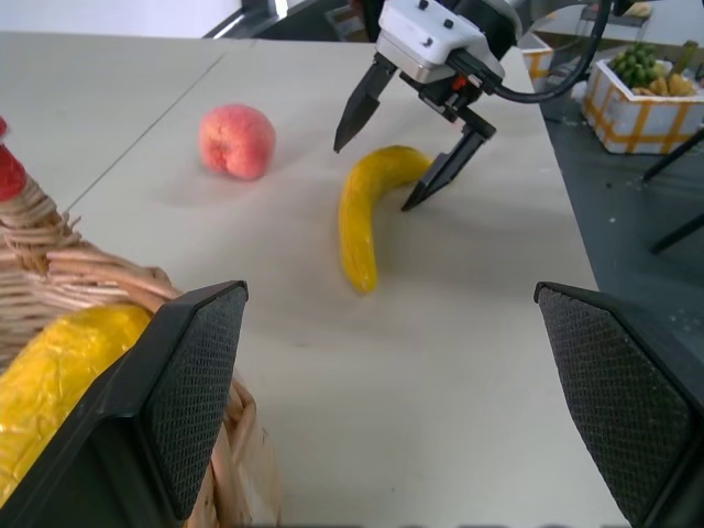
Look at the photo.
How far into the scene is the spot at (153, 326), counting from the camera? 7.4 centimetres.
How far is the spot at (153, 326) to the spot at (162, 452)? Best guess: 2.2 centimetres.
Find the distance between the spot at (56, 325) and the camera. It's about 15.2 centimetres away.
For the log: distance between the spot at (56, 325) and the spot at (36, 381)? I'd say 2.1 centimetres.
